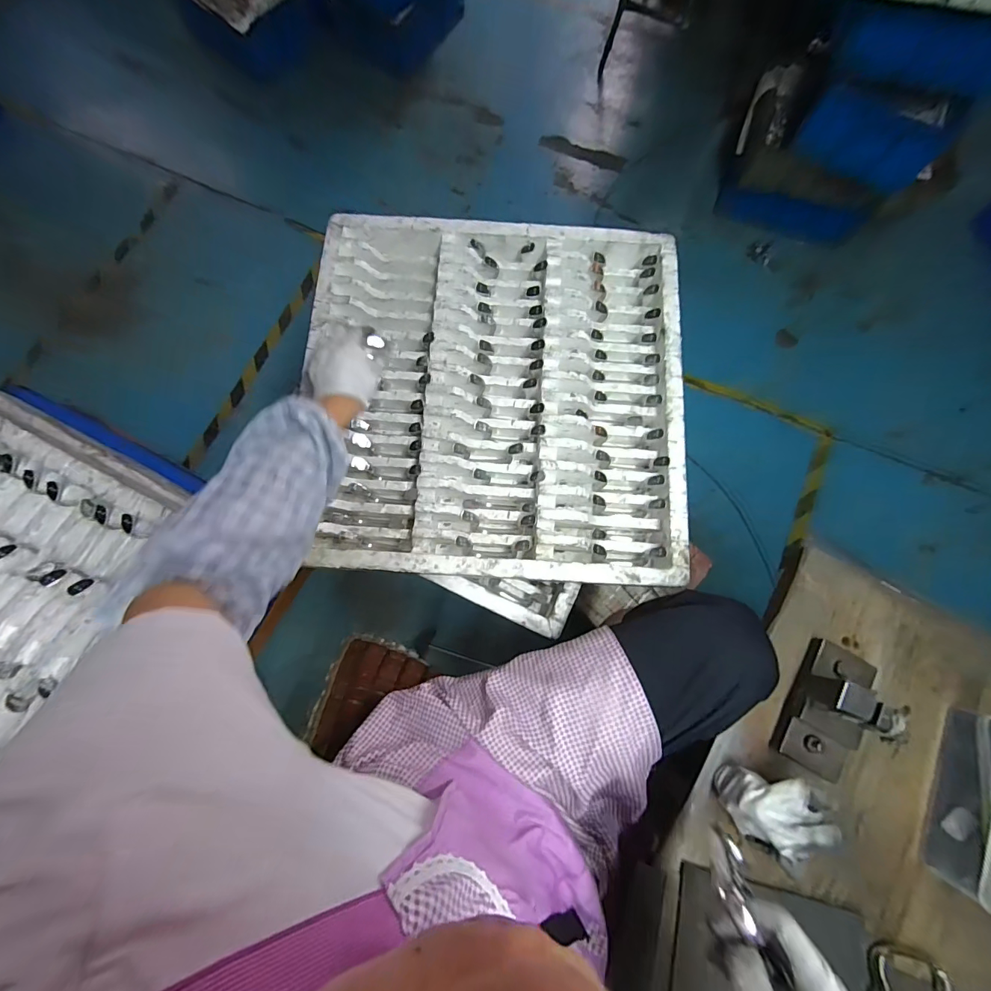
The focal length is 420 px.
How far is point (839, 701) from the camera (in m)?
0.40
